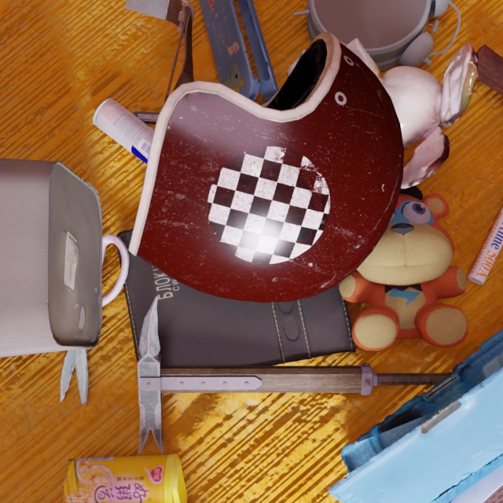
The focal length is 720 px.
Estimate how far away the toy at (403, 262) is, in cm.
66.1
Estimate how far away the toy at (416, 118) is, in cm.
69.4
